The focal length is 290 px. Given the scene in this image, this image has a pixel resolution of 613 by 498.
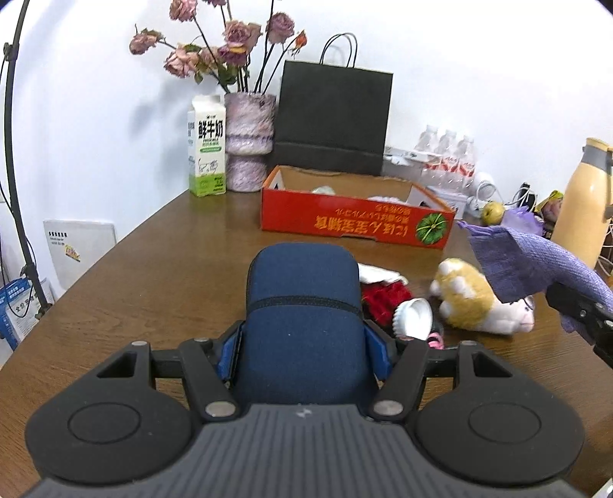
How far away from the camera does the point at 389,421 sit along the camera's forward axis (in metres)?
0.055

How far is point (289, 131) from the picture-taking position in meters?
0.608

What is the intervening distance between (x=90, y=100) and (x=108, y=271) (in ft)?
2.461

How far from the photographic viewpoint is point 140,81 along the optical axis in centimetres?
62.0

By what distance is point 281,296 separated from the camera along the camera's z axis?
0.142 meters

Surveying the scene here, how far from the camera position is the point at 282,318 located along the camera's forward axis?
0.131m

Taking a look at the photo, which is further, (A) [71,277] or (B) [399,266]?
(A) [71,277]

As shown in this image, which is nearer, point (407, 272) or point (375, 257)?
point (407, 272)

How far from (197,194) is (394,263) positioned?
1.489 feet

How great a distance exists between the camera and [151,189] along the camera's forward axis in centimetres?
77.4

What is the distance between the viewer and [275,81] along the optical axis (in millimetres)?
647

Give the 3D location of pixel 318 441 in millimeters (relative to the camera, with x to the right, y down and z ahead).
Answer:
(3, 38, 49)

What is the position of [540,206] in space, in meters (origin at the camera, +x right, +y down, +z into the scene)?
(0.801, -0.167, 0.716)

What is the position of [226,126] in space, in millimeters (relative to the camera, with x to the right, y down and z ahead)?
(-180, -296, 591)

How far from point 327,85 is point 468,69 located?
453mm

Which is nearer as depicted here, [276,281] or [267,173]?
[276,281]

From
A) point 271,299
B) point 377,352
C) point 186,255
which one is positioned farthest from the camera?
point 186,255

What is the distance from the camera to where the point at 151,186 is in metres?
0.770

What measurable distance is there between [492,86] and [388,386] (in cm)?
94.1

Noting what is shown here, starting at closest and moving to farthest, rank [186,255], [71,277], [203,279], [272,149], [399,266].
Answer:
[203,279] → [186,255] → [399,266] → [272,149] → [71,277]

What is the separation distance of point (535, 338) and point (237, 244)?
1.415 feet

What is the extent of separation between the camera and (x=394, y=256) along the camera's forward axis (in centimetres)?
42.7

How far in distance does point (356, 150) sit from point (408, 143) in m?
0.207
